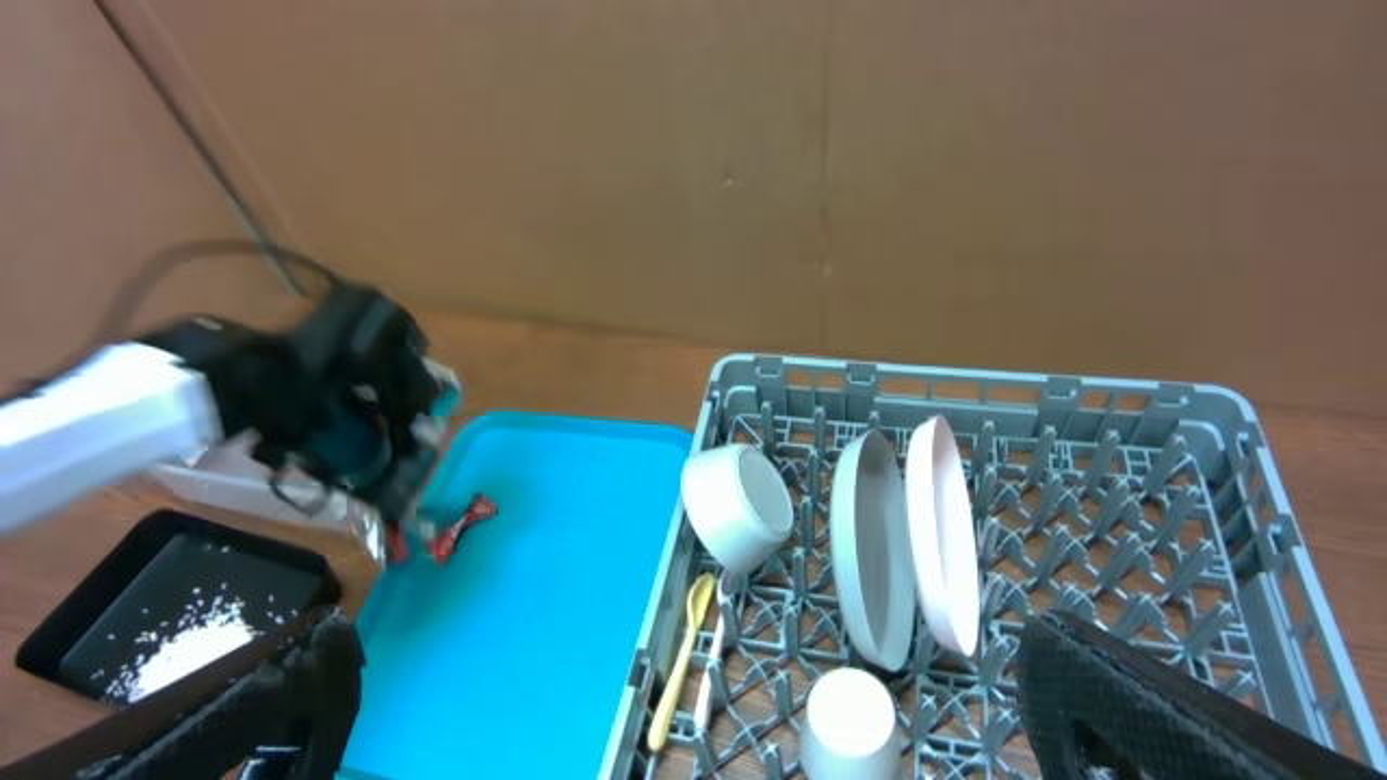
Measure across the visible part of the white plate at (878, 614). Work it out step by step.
Real size ~ 16.9 cm
Edge pixels: (858, 437), (884, 668)
Size in pixels = sqrt((884 - 858)**2 + (668 - 437)**2) = 232 px
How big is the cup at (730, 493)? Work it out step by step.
Real size ~ 10.4 cm
Edge pixels: (704, 451), (768, 553)
Size in pixels = sqrt((768 - 704)**2 + (553 - 451)**2) = 120 px
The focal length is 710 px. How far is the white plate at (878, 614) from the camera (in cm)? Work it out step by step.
Distance = focal length * real size / size in pixels = 710 * 16.9 / 232 = 51.7 cm
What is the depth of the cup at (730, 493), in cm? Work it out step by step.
Distance = focal length * real size / size in pixels = 710 * 10.4 / 120 = 61.5 cm
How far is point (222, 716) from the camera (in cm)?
6.8
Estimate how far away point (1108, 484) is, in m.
0.672
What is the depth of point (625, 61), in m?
0.669
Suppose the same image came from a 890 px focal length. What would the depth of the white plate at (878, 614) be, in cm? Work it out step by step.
Distance = focal length * real size / size in pixels = 890 * 16.9 / 232 = 64.8 cm
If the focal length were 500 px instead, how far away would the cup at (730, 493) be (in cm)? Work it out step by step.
Distance = focal length * real size / size in pixels = 500 * 10.4 / 120 = 43.3 cm
